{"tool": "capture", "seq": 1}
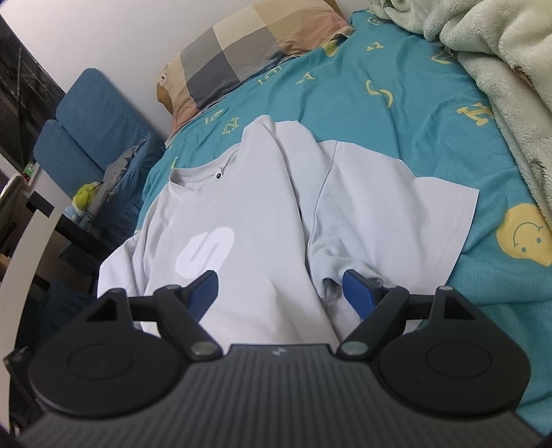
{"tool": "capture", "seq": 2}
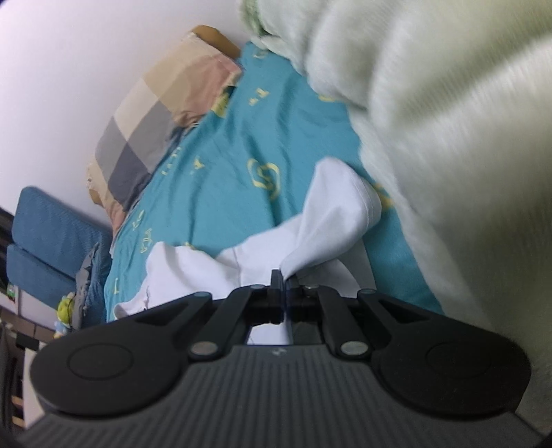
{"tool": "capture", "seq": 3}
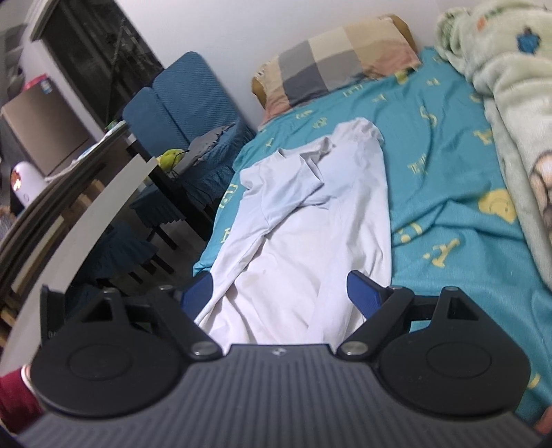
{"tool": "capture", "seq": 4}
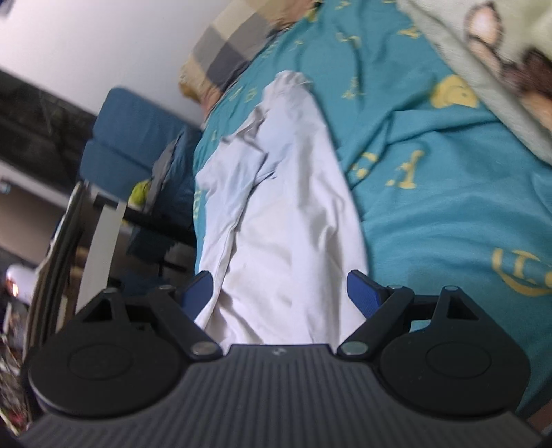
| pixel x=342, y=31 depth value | 0.470 m |
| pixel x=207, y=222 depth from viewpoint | 0.506 m |
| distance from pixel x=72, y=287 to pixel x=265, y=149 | 0.745 m |
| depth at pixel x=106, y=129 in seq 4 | 1.203 m |
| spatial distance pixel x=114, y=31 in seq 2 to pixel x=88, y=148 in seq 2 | 0.522 m |
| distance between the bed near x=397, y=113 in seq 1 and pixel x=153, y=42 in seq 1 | 1.118 m |
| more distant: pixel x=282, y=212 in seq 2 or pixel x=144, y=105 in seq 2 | Pixel x=144, y=105 in seq 2 |
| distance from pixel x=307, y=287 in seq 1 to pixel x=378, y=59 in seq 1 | 0.471 m |
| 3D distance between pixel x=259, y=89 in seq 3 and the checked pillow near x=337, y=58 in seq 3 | 0.447 m |
